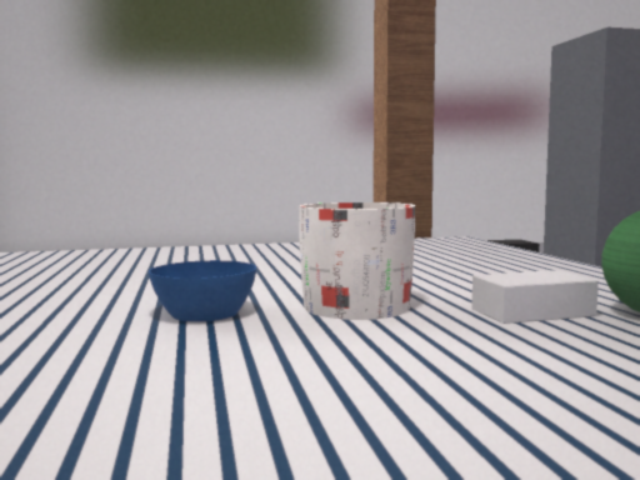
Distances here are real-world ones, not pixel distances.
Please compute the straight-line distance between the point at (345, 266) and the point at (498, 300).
approximately 10.2 cm

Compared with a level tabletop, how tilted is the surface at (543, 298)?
approximately 90 degrees

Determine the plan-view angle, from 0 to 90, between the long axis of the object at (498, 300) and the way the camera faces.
approximately 76 degrees

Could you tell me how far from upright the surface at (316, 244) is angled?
approximately 1 degree

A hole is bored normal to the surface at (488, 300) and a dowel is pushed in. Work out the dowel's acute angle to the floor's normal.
approximately 90 degrees

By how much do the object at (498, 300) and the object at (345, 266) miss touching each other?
approximately 4.2 cm

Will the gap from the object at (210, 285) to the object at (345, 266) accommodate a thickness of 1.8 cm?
yep

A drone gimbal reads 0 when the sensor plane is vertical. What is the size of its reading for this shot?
approximately 7 degrees

